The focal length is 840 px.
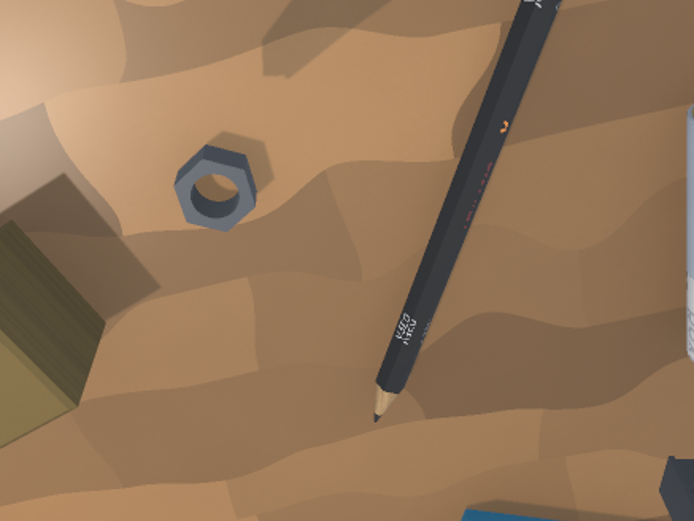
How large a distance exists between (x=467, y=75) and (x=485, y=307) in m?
0.061

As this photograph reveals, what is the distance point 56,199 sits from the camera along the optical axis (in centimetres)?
19.0

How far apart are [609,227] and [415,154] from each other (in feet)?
0.168

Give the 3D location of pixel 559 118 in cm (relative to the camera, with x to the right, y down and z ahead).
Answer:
(4.7, -3.2, 18.8)

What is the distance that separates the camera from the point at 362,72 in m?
0.179

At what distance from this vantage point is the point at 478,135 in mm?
182

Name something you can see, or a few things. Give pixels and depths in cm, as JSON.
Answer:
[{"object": "nut", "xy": [213, 208], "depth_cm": 18.9}, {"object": "pencil", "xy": [470, 178], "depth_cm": 18.5}]

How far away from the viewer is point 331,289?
0.207 metres

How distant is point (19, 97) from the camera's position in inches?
6.99

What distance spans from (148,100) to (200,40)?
0.018 m

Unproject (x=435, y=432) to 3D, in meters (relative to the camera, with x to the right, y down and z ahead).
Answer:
(0.025, 0.048, 0.233)

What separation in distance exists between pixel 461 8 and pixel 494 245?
0.058m

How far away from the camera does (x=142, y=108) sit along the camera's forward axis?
18.0 cm

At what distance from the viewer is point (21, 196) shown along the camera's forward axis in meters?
0.189

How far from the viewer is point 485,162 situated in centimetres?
18.4
